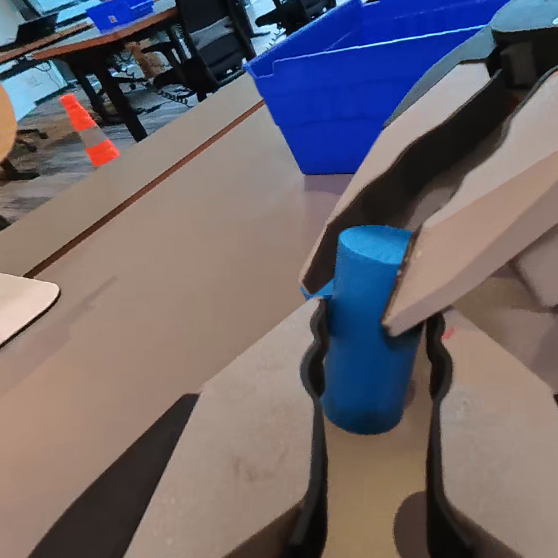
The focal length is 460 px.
<question>Camera-to-grey table located at (164, 271) range in m? Roughly is fine. Number only.</question>
<answer>0.42</answer>
<question>Need depth of the blue bin located at (335, 105) from the camera. Use m. Roughly is fine. Number only.</question>
<answer>0.39</answer>
<question>So is the blue cylinder block located at (359, 365) further from the camera than 0.05 m, would you say? Reply YES or NO.</question>
<answer>YES</answer>
<question>What distance separates the spot at (111, 14) from the camera in m? Roughly is fine. Number only.</question>
<answer>2.98</answer>
<question>Is the spot at (418, 378) nearer than 0.3 m to the camera or not? Reply YES or NO.</question>
<answer>YES</answer>
<question>Is the spot at (335, 556) more in the foreground than the spot at (411, 3)? Reply YES or NO.</question>
<answer>YES</answer>
<question>How far away does the spot at (374, 466) sit from the point where this was shot in m? Roughly is fine. Number only.</question>
<answer>0.19</answer>
<question>Quick one: depth of the spot at (272, 135) in m? Roughly is fine. Number only.</question>
<answer>0.60</answer>
